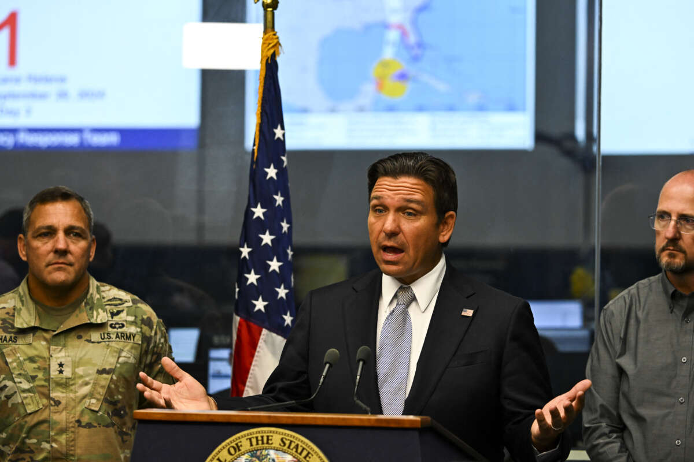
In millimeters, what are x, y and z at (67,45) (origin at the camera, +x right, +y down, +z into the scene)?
(-1658, -1099, 10156)

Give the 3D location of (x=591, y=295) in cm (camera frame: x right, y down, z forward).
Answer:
(139, 37, 976)

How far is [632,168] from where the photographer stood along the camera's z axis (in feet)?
32.4

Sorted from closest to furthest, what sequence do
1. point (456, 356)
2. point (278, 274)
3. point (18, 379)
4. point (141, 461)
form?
point (141, 461) → point (456, 356) → point (18, 379) → point (278, 274)

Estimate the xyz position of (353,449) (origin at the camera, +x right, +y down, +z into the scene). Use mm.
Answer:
(15, 532, 4176)

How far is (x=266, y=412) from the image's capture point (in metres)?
4.32

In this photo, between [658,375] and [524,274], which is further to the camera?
[524,274]

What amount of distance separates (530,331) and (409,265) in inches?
18.7

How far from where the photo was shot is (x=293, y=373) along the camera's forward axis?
6113mm

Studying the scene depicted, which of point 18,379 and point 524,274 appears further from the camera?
point 524,274

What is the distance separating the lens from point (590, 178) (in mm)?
9836

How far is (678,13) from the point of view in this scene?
32.9 ft

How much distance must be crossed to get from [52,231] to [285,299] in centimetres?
165

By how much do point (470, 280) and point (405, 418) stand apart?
83.2 inches

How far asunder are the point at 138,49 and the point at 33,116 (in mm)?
739

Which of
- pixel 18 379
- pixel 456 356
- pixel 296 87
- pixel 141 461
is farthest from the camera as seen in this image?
pixel 296 87

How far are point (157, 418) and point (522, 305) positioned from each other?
6.19ft

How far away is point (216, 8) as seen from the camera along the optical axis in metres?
10.2

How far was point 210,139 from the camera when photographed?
10.1m

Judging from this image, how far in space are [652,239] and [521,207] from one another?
0.77 metres

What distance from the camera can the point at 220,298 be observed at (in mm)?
10008

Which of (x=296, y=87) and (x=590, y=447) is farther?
(x=296, y=87)

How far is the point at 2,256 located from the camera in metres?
9.91
